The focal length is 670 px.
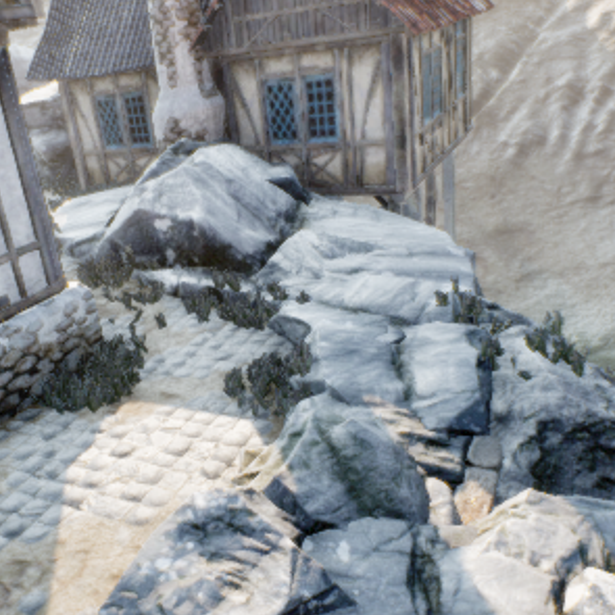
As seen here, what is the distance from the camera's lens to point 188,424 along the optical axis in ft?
22.0

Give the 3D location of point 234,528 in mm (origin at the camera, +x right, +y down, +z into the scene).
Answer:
(-520, 1481, 4457)

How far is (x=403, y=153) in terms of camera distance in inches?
532

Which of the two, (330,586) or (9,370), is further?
(9,370)

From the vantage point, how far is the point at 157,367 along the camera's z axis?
7868 millimetres

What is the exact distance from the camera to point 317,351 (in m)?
7.05

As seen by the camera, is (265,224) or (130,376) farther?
(265,224)

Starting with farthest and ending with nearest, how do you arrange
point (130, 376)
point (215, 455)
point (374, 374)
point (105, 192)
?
point (105, 192) → point (130, 376) → point (374, 374) → point (215, 455)

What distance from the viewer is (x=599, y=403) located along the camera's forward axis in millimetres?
6318

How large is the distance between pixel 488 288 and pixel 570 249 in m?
4.55

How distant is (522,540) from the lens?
4.58 metres

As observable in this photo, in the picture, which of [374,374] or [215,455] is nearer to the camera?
[215,455]

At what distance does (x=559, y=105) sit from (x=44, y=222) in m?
36.3

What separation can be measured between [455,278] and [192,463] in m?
4.50

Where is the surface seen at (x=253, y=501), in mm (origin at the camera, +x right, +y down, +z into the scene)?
(-410, 1345, 4635)

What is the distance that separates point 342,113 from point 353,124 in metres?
0.30

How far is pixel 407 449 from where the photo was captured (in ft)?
18.1

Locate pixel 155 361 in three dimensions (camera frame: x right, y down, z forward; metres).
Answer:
(-1.92, 0.66, 8.02)

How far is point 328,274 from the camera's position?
9.59 meters

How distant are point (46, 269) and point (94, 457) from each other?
2.48 metres

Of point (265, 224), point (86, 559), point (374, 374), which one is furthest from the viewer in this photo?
point (265, 224)

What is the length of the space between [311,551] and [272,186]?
29.5ft

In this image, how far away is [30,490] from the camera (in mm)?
5846
